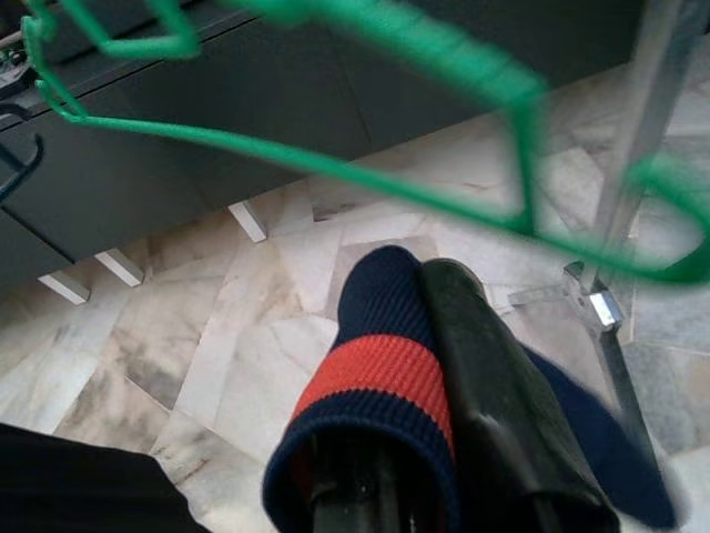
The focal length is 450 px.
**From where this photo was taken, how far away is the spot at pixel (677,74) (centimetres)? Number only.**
24.6

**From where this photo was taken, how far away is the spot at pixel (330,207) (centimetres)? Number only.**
119.0

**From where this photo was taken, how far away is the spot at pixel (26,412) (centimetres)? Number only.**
112.0

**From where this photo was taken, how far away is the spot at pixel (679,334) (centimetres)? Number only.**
73.0

